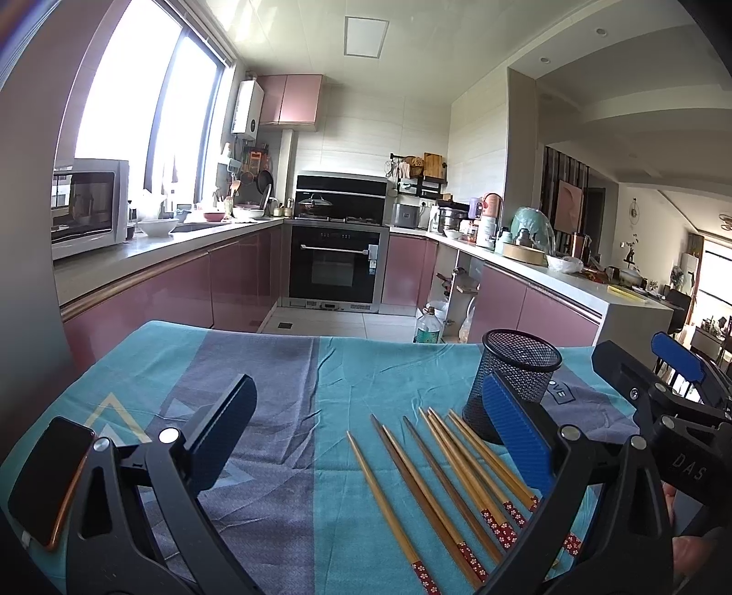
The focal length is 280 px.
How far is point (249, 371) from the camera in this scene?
310 millimetres

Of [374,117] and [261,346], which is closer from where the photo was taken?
[261,346]

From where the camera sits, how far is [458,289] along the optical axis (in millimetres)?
1787

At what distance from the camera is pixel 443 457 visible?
0.219 m

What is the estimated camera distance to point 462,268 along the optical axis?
1745 millimetres

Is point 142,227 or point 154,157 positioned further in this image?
point 154,157

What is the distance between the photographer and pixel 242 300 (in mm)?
1418

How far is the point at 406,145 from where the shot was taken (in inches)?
103.75

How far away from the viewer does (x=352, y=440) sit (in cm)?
23.2

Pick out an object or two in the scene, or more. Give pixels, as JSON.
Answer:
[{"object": "cup", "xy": [515, 380]}, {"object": "phone", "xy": [46, 481]}]

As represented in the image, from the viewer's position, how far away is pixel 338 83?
89.48 inches

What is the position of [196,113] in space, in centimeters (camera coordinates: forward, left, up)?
(150.4, 131.5, 138.1)

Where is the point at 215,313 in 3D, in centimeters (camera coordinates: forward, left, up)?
(104.1, 63.5, -7.5)

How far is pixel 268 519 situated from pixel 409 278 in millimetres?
2407

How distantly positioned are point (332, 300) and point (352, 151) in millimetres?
1524

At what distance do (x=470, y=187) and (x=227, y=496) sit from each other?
98.37 inches

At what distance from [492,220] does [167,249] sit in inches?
70.87

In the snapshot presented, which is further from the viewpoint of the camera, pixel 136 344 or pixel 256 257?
pixel 256 257
